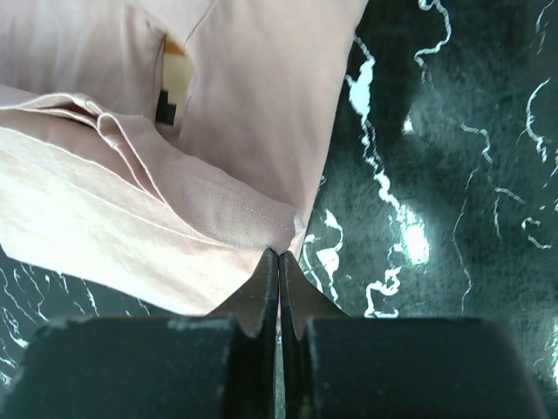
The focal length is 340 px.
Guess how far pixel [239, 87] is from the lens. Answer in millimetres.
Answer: About 191 mm
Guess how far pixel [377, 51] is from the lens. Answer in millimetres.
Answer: About 174 mm
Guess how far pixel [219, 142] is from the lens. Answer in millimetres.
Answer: About 205 mm
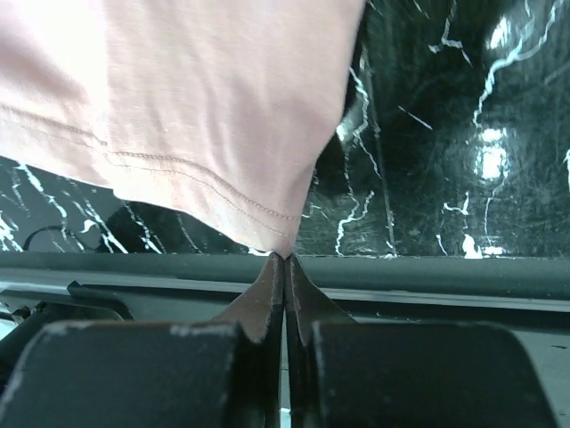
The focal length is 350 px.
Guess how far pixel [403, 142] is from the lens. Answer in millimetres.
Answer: About 138 mm
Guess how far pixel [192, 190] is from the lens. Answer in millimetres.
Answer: About 187 mm
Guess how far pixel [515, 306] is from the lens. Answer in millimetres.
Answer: About 169 mm
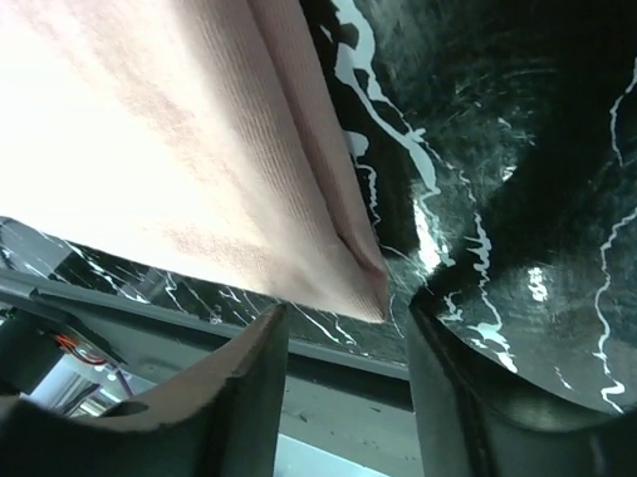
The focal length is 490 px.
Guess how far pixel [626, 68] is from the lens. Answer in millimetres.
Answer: About 67 mm
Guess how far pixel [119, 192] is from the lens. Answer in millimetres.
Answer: About 141 mm
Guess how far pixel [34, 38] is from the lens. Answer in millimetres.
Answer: About 106 mm
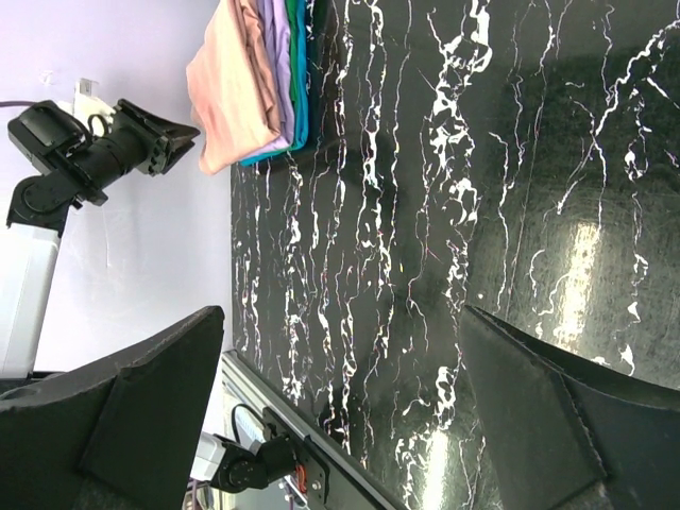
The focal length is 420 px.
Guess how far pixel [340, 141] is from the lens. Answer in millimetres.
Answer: About 520 mm
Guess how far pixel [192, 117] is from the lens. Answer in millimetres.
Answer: About 703 mm
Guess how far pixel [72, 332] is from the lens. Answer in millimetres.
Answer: About 732 mm
